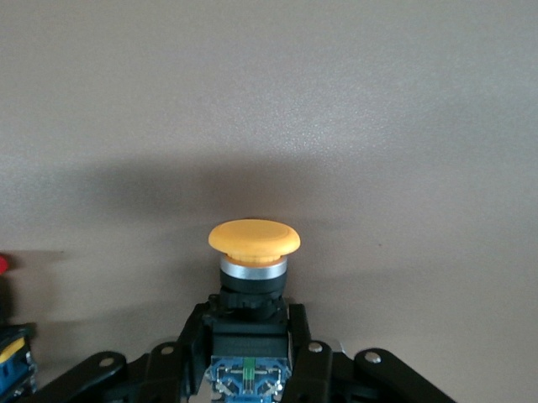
What's the depth of the yellow button at pixel (x=255, y=243) in this frame? Answer: approx. 14 cm
wondering how long the yellow button at pixel (x=255, y=243) is Answer: approx. 4 cm
